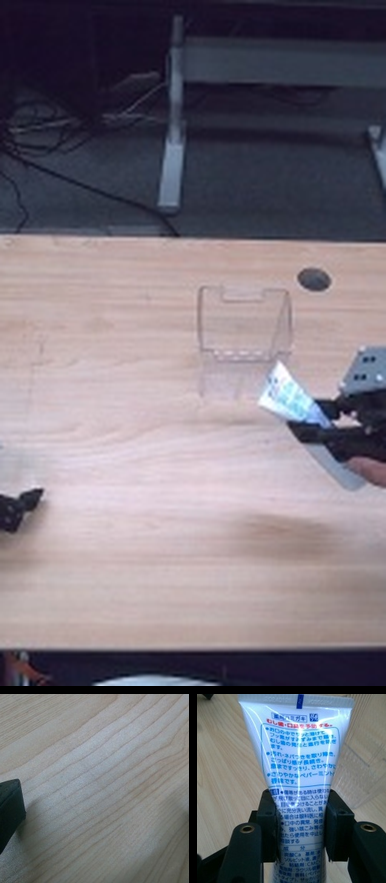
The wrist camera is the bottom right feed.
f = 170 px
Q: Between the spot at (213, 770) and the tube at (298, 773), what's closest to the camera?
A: The tube at (298, 773) is closer to the camera.
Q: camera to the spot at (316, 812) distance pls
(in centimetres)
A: It's 8.2 cm away.
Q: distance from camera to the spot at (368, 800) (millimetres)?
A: The depth is 242 mm.
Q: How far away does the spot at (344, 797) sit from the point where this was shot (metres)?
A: The camera is 0.257 m from the spot at (344, 797).
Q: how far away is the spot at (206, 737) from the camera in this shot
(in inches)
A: Looks like 12.0 in.
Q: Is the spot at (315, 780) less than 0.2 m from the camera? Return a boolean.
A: true
